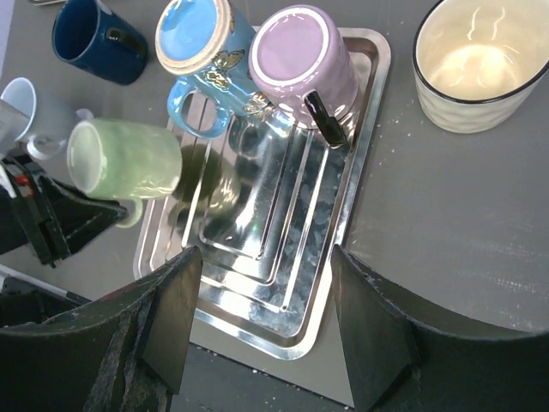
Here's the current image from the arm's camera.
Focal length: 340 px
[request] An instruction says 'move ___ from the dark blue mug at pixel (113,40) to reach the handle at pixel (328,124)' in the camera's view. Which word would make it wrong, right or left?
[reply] left
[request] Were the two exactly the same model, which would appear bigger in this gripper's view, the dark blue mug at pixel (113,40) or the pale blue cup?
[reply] the pale blue cup
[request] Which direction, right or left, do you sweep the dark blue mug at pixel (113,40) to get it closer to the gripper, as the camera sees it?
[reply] right
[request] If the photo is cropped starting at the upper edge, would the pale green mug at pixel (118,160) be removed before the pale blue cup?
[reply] no
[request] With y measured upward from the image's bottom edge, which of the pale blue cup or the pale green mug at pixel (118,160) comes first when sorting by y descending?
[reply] the pale blue cup
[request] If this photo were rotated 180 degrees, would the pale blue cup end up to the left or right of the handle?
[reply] right
